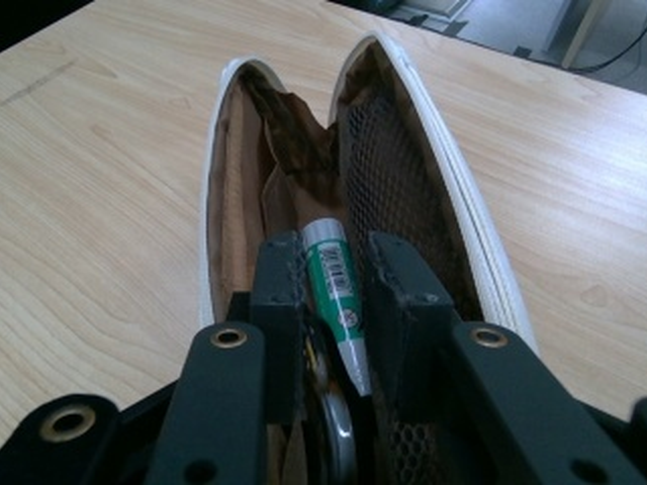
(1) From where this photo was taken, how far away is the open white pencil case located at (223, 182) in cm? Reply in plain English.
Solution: Roughly 15.0 centimeters from the viewpoint.
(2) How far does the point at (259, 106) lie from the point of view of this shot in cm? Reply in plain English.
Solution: Looks like 22.5 centimeters.
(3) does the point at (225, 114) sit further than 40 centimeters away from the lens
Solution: no
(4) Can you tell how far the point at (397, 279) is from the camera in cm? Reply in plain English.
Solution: I'd estimate 8.3 centimeters.
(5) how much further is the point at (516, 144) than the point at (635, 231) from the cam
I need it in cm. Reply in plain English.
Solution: Something like 4.2 centimeters.
